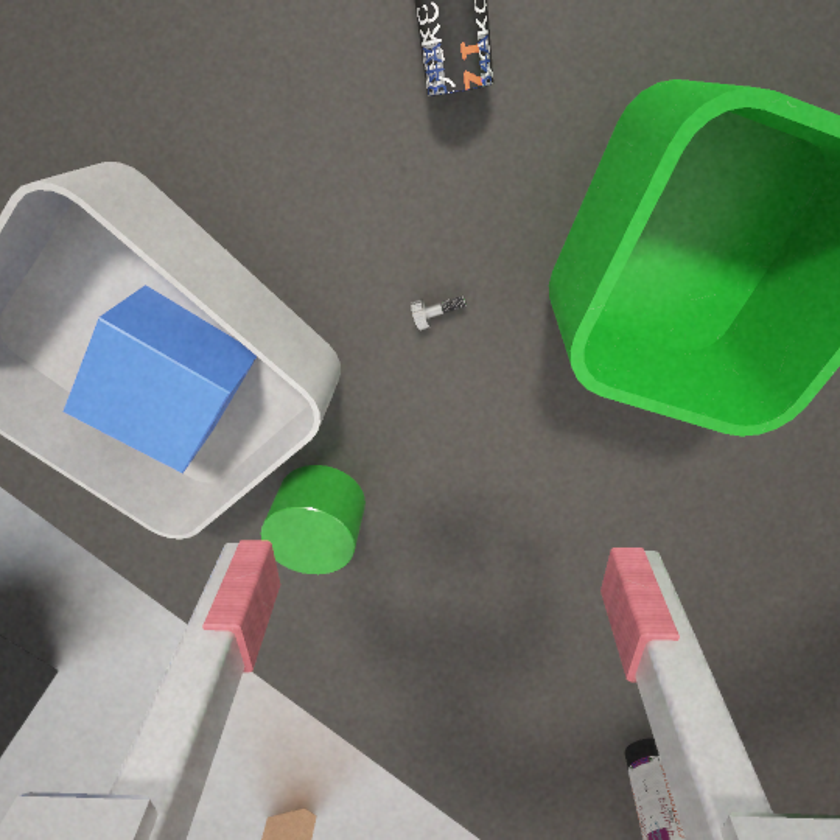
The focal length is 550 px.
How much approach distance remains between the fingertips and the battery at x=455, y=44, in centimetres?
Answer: 13.5 centimeters
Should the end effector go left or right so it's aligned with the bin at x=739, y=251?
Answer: right
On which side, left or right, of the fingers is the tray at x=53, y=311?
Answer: left
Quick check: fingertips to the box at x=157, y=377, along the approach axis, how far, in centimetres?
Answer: 12.3 centimeters
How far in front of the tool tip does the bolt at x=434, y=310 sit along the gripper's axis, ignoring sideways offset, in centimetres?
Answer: 15.3 centimeters
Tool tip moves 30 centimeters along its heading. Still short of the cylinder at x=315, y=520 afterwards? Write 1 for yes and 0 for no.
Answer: 0
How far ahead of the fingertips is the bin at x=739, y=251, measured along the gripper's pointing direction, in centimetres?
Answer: 15.4 centimeters
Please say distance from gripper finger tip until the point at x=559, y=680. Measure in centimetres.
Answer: 36.5 centimeters
